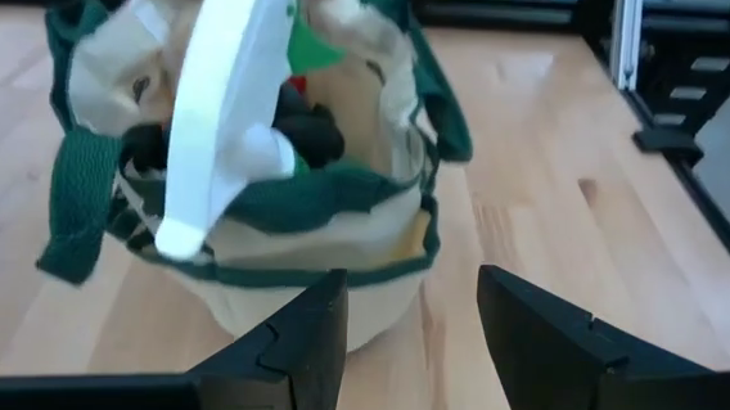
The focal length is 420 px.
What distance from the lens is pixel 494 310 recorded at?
9.4cm

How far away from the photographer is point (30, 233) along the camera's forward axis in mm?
281

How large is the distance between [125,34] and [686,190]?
1.330 feet

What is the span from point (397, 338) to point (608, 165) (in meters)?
0.25

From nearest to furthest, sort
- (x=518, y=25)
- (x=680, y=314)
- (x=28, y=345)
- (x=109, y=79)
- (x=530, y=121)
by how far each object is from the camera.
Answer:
(x=109, y=79), (x=28, y=345), (x=680, y=314), (x=530, y=121), (x=518, y=25)

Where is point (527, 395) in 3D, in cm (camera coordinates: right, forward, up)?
(3.1, 7.9, -3.7)

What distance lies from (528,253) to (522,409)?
22.4 centimetres

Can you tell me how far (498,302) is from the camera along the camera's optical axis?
0.298 ft

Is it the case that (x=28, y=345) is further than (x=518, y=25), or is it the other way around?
(x=518, y=25)

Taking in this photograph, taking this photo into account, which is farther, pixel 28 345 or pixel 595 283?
pixel 595 283

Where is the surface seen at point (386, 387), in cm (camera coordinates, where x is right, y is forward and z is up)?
(1.2, 22.3, -9.8)

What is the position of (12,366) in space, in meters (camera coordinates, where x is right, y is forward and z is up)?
(-0.189, 0.223, -0.087)

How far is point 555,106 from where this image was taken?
40.9 centimetres

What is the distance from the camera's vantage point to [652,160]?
36.2cm

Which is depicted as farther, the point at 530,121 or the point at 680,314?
the point at 530,121

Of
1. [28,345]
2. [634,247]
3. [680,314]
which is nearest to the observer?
[28,345]

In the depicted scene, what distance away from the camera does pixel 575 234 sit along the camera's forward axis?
0.30 metres

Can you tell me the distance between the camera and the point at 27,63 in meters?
0.41

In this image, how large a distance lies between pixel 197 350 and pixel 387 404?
109mm

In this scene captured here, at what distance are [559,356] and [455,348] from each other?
0.18 metres

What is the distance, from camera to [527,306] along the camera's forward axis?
0.258 feet

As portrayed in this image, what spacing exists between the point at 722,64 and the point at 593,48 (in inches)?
7.45

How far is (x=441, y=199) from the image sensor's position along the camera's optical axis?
31.7cm
